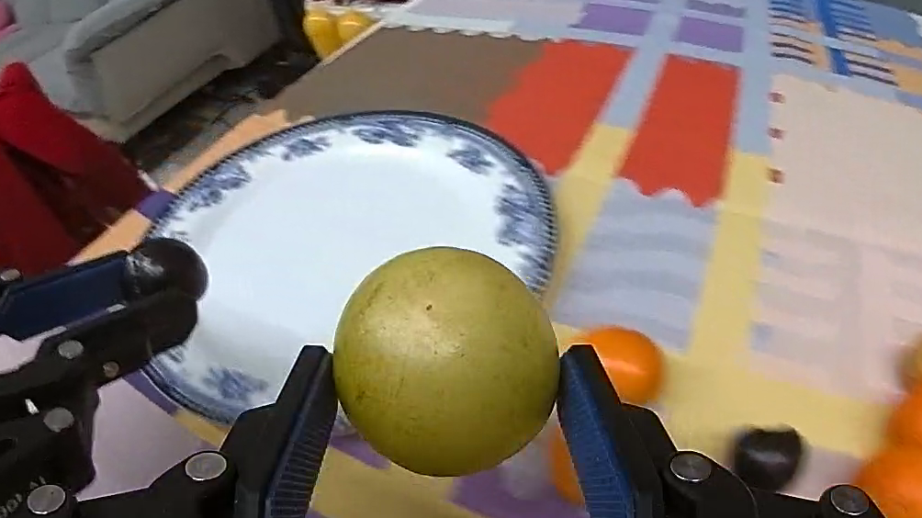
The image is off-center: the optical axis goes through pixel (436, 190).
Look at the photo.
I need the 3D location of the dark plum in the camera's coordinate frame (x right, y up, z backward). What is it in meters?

(0.102, -0.078, -0.148)

